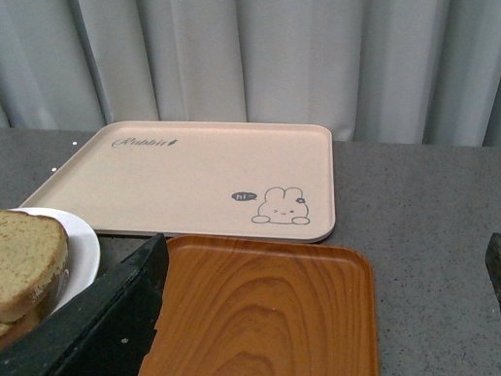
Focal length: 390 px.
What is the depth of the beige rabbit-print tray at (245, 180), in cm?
53.5
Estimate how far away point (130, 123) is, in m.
0.644
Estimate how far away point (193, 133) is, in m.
0.634
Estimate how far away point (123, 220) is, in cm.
46.1
